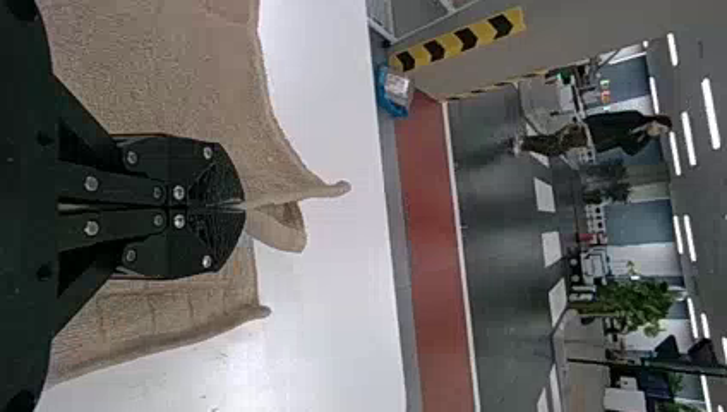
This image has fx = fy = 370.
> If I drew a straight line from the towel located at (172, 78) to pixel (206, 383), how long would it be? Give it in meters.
They're about 0.222 meters apart.
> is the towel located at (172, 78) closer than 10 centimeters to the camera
no
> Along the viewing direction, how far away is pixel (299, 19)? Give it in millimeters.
That's 408 millimeters.
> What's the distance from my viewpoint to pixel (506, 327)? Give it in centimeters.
About 382.0 centimeters from the camera.
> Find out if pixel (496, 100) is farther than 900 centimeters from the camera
no
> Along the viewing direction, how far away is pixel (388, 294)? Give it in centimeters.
Pixel (388, 294) sits about 48.2 centimeters away.
